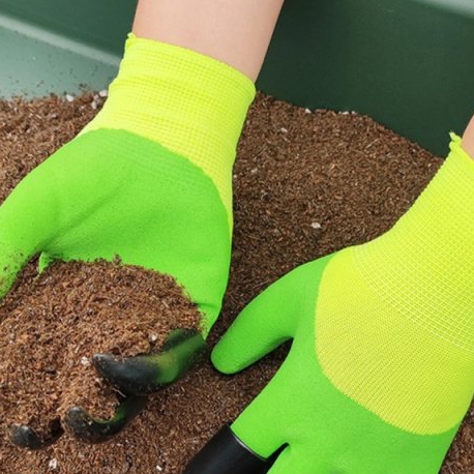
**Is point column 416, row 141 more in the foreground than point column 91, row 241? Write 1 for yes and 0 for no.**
0

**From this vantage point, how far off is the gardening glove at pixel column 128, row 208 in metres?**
Roughly 0.540 m from the viewpoint.

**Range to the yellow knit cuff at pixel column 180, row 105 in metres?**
I'd estimate 0.557 m.

